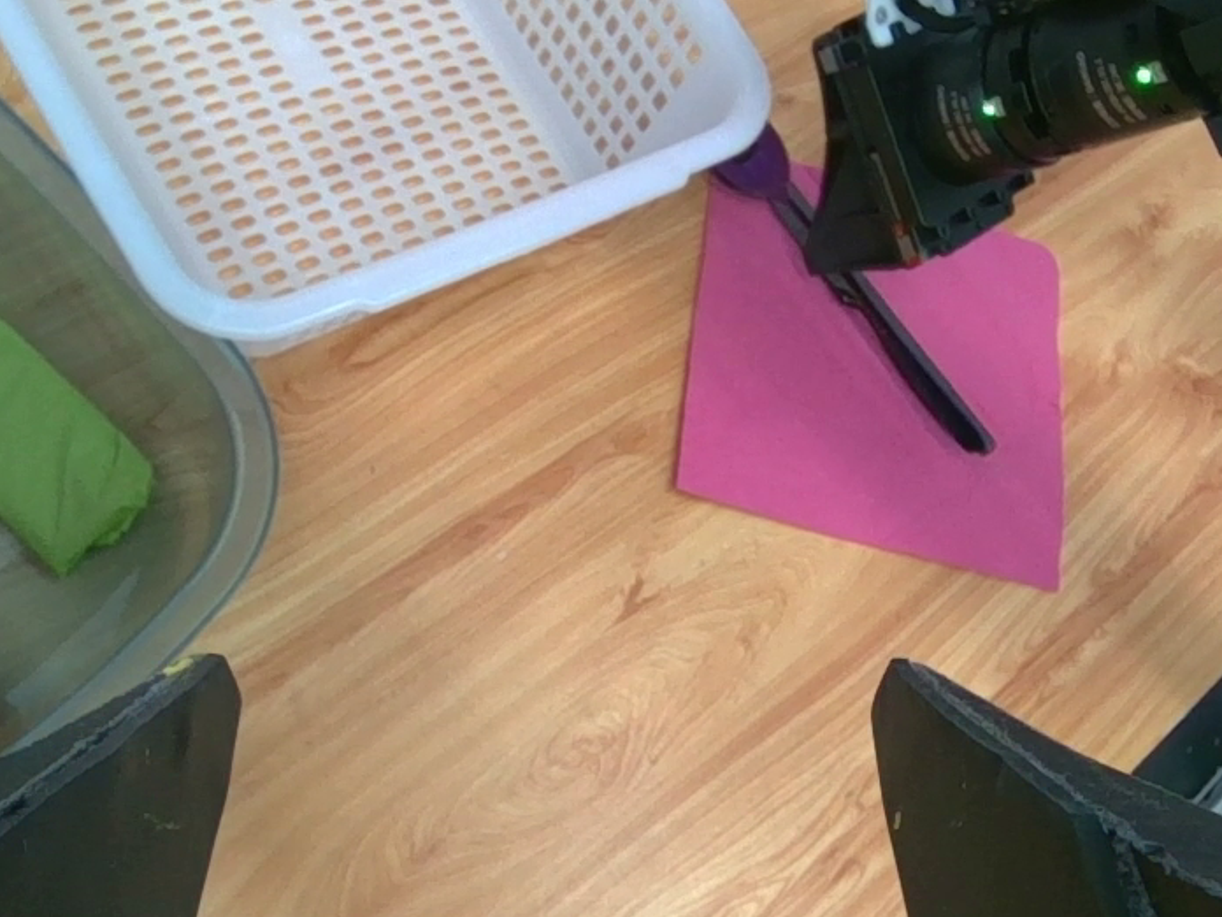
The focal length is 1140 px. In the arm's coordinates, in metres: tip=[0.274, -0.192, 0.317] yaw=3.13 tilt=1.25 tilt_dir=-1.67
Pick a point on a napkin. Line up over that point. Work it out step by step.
Napkin: at (819, 417)
Spot straight below the gripper: (365, 874)
Error right in the picture ≈ 0.201 m
Error up in the picture ≈ 0.215 m
Picture right, in the arm's axes = (cos(yaw), sin(yaw)) = (cos(3.13), sin(3.13)) = (-1.000, 0.012)
Picture up, in the arm's axes = (-sin(yaw), cos(yaw)) = (-0.012, -1.000)
Move = error right × picture right + error up × picture up = 0.201 × (-1.000, 0.012) + 0.215 × (-0.012, -1.000) = (-0.204, -0.213) m
New position = tip + move = (0.274, -0.192) + (-0.204, -0.213) = (0.070, -0.405) m
Distance to move = √((-0.204)² + (-0.213)²) = 0.295 m
Lined up already (within 0.02 m)? 0.295 ≥ 0.02, so no
